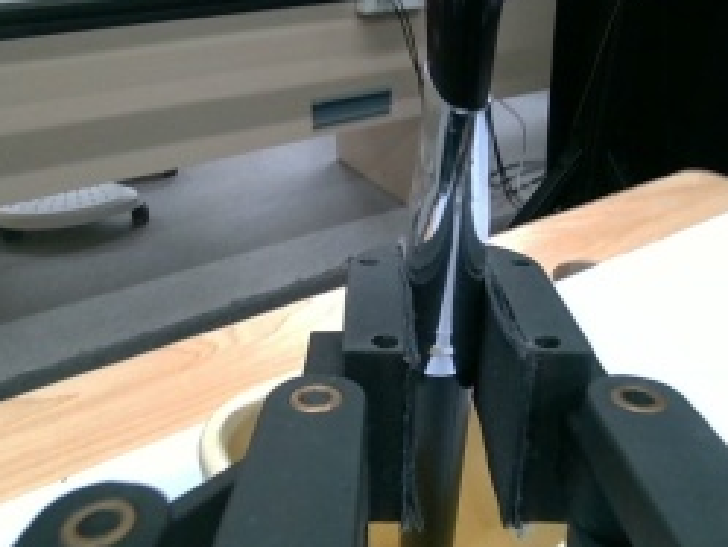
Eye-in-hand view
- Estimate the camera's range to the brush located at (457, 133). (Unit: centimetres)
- 8 centimetres
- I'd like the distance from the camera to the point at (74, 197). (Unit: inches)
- 67 inches
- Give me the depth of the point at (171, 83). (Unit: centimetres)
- 126 centimetres
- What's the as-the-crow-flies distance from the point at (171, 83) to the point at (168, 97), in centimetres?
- 3 centimetres
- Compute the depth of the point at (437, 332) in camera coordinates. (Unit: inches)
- 4 inches
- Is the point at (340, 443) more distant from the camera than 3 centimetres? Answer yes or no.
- yes
